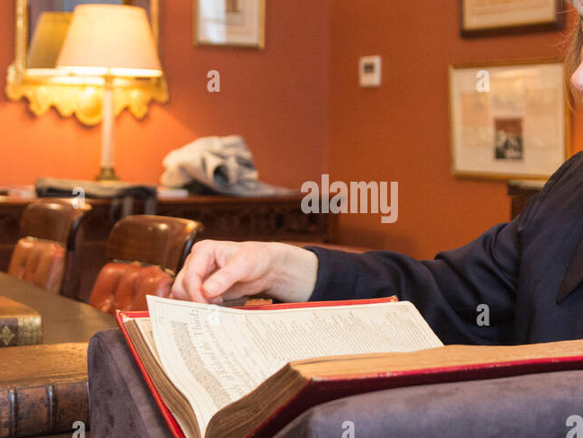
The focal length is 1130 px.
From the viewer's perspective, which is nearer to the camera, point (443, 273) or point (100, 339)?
point (100, 339)

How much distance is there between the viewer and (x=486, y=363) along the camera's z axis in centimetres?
78

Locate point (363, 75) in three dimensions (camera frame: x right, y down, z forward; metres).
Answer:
(0.38, -0.75, 5.93)

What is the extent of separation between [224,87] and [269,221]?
1.02m

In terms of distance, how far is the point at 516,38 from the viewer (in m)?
4.92

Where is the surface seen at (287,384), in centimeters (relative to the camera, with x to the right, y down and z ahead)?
(0, 11, 75)

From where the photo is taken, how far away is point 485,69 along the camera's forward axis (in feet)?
16.6

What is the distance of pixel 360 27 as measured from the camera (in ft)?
19.6

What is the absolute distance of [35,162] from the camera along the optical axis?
556cm

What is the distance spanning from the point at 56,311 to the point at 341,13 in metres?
4.20

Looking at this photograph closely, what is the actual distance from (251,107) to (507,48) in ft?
5.23

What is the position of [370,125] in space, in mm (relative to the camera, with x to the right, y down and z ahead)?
(415, -489, 5907)

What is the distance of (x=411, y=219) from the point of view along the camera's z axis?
566cm

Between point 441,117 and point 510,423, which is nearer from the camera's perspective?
point 510,423

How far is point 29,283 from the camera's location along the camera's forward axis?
8.51 ft

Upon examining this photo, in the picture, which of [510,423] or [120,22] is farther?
[120,22]

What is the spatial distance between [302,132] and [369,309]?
200 inches

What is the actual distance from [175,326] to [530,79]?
4.02 m

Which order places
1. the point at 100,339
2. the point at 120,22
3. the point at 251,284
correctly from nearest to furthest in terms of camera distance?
the point at 100,339 < the point at 251,284 < the point at 120,22

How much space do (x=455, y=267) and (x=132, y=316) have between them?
2.10ft

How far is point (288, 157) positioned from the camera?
6157 mm

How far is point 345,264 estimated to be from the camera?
4.74 feet

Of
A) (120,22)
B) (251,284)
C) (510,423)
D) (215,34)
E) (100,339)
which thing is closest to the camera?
(510,423)
